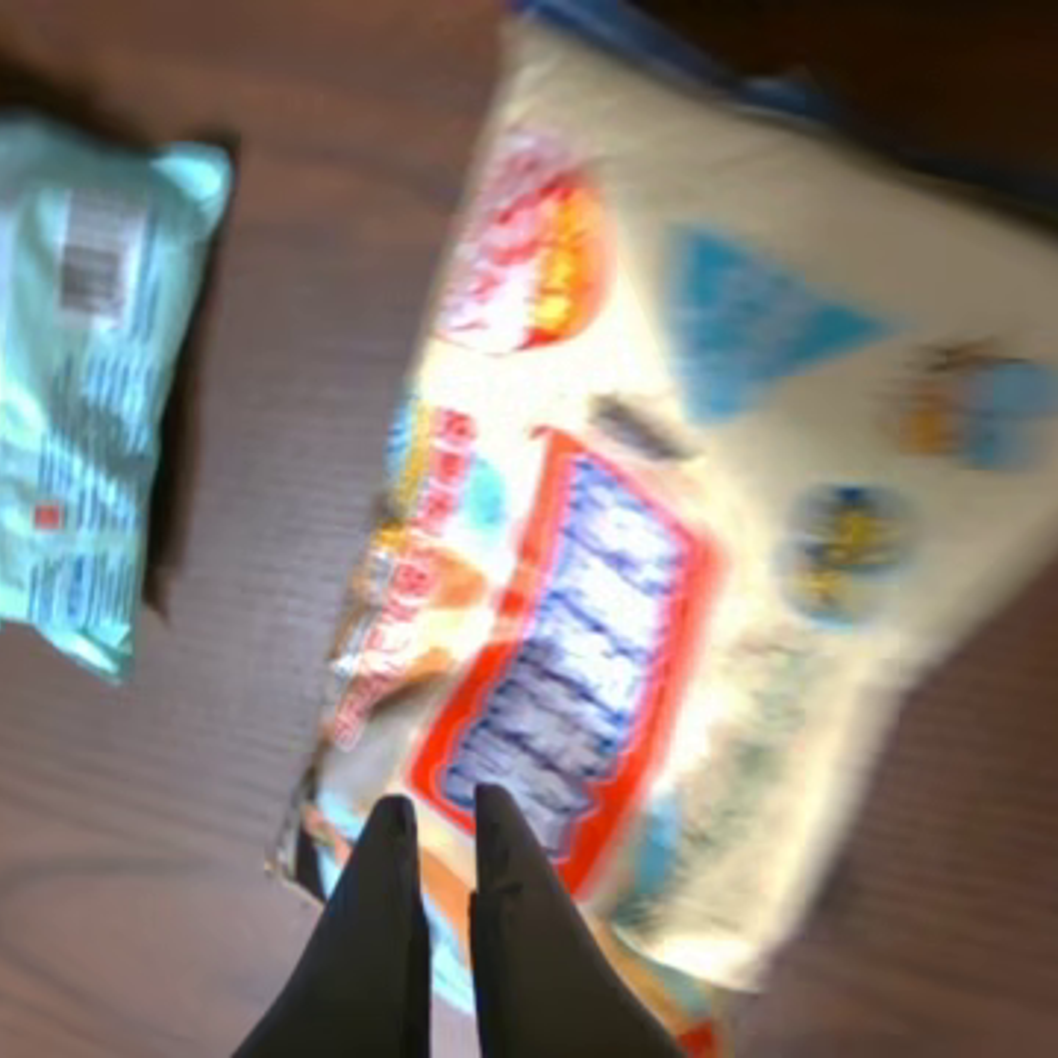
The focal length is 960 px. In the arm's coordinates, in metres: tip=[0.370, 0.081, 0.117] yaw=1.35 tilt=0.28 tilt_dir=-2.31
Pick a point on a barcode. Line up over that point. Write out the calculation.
Barcode: at (98, 230)
Going straight down, the gripper lands at: (564, 521)
Error right in the picture: about -0.095 m
Error up in the picture: about 0.063 m
Picture right, in the arm's axes = (cos(yaw), sin(yaw)) = (cos(1.35), sin(1.35)) = (0.219, 0.976)
Picture up, in the arm's axes = (-sin(yaw), cos(yaw)) = (-0.976, 0.219)
Move = error right * picture right + error up * picture up = -0.095 * (0.219, 0.976) + 0.063 * (-0.976, 0.219) = (-0.082, -0.079) m
Goal = tip + move = (0.370, 0.081) + (-0.082, -0.079) = (0.288, 0.002) m
Distance to move = sqrt((-0.082)^2 + (-0.079)^2) = 0.114 m
Lined up before the move (within 0.02 m)? 0.114 >= 0.02, so no
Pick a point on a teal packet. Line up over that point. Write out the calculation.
Teal packet: at (22, 236)
Going straight down, the gripper lands at: (564, 521)
Error right in the picture: about -0.106 m
Error up in the picture: about 0.061 m
Picture right, in the arm's axes = (cos(yaw), sin(yaw)) = (cos(1.35), sin(1.35)) = (0.219, 0.976)
Picture up, in the arm's axes = (-sin(yaw), cos(yaw)) = (-0.976, 0.219)
Move = error right * picture right + error up * picture up = -0.106 * (0.219, 0.976) + 0.061 * (-0.976, 0.219) = (-0.083, -0.090) m
Goal = tip + move = (0.370, 0.081) + (-0.083, -0.090) = (0.287, -0.009) m
Distance to move = sqrt((-0.083)^2 + (-0.090)^2) = 0.122 m
Lined up before the move (within 0.02 m)? 0.122 >= 0.02, so no
